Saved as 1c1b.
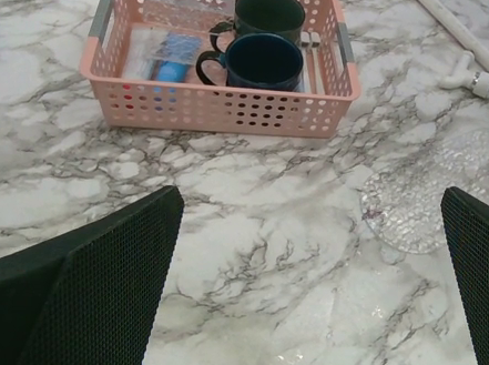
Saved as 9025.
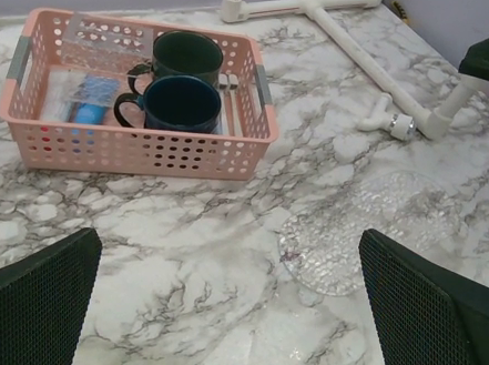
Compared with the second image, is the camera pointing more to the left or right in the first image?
left

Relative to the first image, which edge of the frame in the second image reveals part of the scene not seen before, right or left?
right

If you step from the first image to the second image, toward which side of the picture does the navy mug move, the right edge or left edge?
left edge

